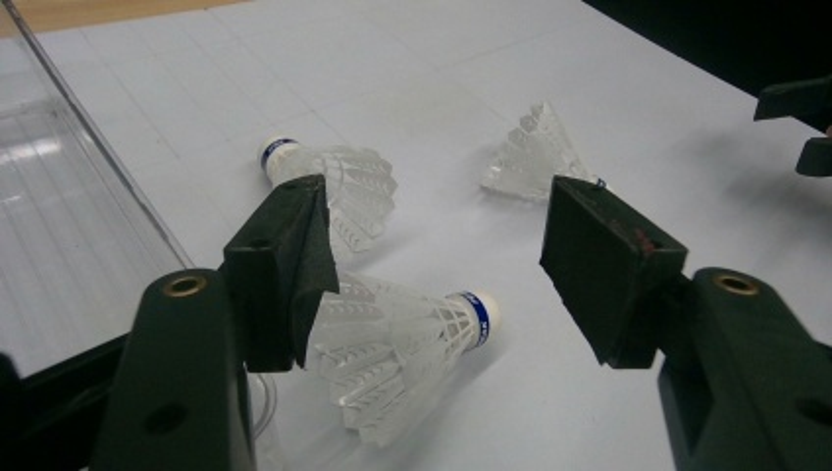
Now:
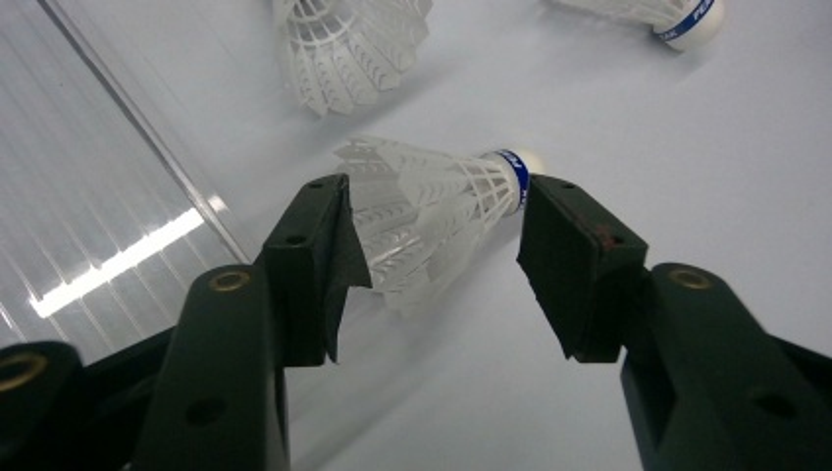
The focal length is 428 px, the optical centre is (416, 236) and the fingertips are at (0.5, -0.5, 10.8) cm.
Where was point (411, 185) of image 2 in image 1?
[385, 303]
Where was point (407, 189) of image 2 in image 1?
[382, 307]
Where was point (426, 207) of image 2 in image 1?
[398, 324]
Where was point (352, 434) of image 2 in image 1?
out of view
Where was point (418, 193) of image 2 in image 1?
[392, 310]
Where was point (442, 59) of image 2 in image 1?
[406, 229]
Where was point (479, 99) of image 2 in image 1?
[438, 258]
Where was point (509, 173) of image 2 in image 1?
[468, 309]
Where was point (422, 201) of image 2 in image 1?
[395, 317]
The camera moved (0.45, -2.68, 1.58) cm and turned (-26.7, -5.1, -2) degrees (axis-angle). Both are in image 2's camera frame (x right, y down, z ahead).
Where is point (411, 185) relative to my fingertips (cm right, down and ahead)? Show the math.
In image 1: (385, 303)
Lens distortion: small
With the camera's turn undone = (385, 303) rotated by (26.7, 5.1, 2) degrees = (425, 98)
Parallax in y = 98 - 185 = -87 px
Pixels from centre = 98 - 236 = -138 px
Depth = (focal length * move down - pixels from centre * move ahead) / parallax = (428 * (-2.68) - (-138) * 1.58) / (-87) = (-1147.04 - (-218.04)) / (-87) = -929 / (-87) = 10.7 cm
Right of the camera = (x - centre x) * depth / focal length = (411 - 416) * 10.7 / 428 = -0.1 cm
Down from the camera = (y - centre y) * depth / focal length = (185 - 236) * 10.7 / 428 = -1.3 cm
Offset = (right, down, depth) - fingertips = (-0.1, -1.3, 10.7) - (0.5, -0.5, 10.8) = (-0.6, -0.8, -0.1) cm
Is that point where the fingertips would close? yes
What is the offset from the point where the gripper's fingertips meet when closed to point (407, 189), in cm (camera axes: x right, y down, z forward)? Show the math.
In image 1: (382, 307)
Lens distortion: small
With the camera's turn undone = (382, 307) rotated by (26.7, 5.1, 2) degrees = (421, 102)
Parallax in y = 102 - 189 = -87 px
Pixels from centre = 102 - 236 = -134 px
Depth = (focal length * move down - pixels from centre * move ahead) / parallax = (428 * (-2.68) - (-134) * 1.58) / (-87) = (-1147.04 - (-211.72)) / (-87) = -935.32 / (-87) = 10.8 cm
Right of the camera = (x - centre x) * depth / focal length = (407 - 416) * 10.8 / 428 = -0.2 cm
Down from the camera = (y - centre y) * depth / focal length = (189 - 236) * 10.8 / 428 = -1.2 cm
Offset = (right, down, depth) - fingertips = (-0.2, -1.2, 10.8) - (0.5, -0.5, 10.8) = (-0.7, -0.7, 0.0) cm
Is that point where the fingertips would close? yes
